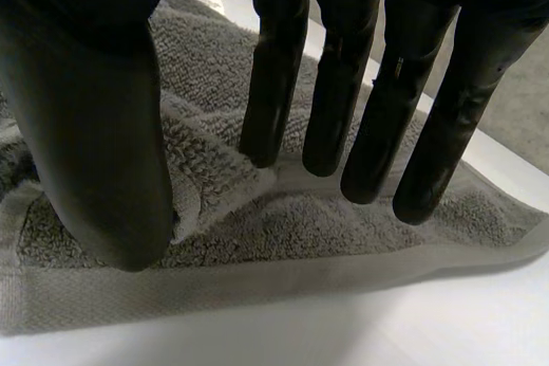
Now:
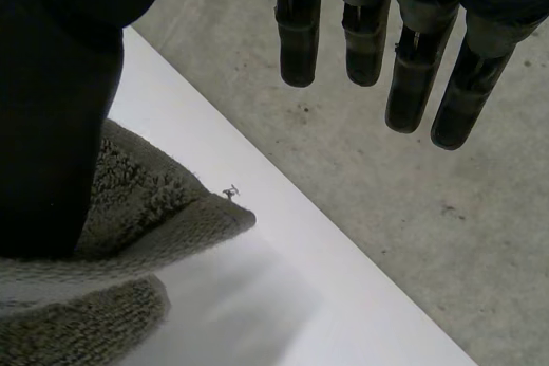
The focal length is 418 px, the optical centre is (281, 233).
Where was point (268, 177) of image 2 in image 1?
[529, 172]
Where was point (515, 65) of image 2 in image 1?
out of view
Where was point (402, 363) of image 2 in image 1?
out of view
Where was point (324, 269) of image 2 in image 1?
out of view
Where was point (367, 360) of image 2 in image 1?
out of view
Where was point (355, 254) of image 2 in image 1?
out of view
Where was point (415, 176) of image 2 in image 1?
out of view
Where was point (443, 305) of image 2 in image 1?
out of view
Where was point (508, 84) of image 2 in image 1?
out of view
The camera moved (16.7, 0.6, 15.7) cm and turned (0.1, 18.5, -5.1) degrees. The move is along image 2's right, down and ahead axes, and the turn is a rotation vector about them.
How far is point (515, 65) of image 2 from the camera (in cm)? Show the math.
In image 1: out of view, so can't triangulate
Depth by eye ≈ 41.7 cm
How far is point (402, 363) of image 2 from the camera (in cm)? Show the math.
In image 1: out of view, so can't triangulate
Depth by eye ≈ 40.0 cm
